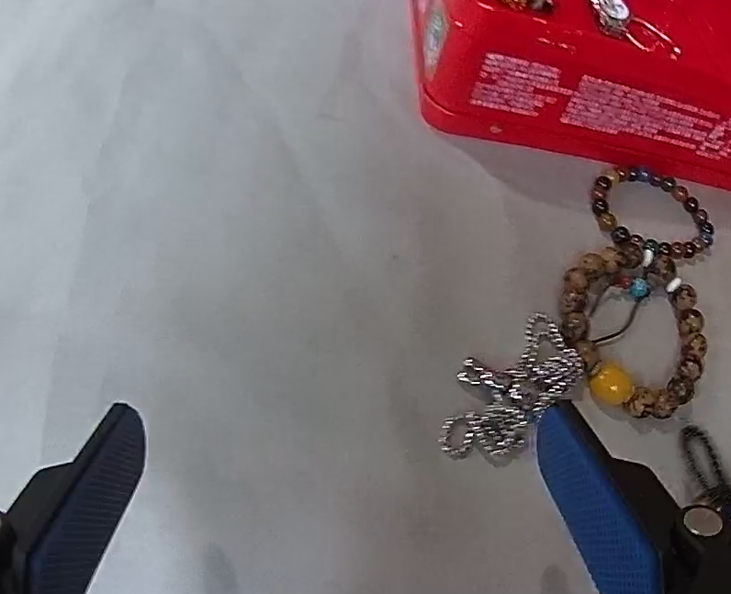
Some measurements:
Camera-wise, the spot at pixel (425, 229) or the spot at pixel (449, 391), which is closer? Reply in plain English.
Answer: In this photo, of the spot at pixel (425, 229) and the spot at pixel (449, 391), the one closer to the camera is the spot at pixel (449, 391).
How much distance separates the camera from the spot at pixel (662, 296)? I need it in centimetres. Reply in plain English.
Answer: The spot at pixel (662, 296) has a depth from the camera of 21.9cm.
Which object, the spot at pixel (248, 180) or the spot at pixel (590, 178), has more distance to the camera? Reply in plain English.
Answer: Depth comparison of the spot at pixel (248, 180) and the spot at pixel (590, 178): the farther is the spot at pixel (590, 178).
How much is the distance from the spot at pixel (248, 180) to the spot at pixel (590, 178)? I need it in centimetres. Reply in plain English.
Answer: A string stretched from the spot at pixel (248, 180) to the spot at pixel (590, 178) would measure 15.6cm.
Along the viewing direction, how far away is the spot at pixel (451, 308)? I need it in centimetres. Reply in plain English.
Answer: The photo places the spot at pixel (451, 308) at a depth of 19.8cm.
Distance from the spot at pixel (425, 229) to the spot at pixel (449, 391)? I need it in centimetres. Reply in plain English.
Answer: Between the spot at pixel (449, 391) and the spot at pixel (425, 229), the distance is 6.5cm.
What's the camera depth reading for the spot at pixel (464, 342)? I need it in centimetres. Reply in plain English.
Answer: In camera coordinates, the spot at pixel (464, 342) has a depth of 19.2cm.
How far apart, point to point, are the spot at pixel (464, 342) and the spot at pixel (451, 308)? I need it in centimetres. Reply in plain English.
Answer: As the crow flies, the spot at pixel (464, 342) to the spot at pixel (451, 308) is 1.4cm.
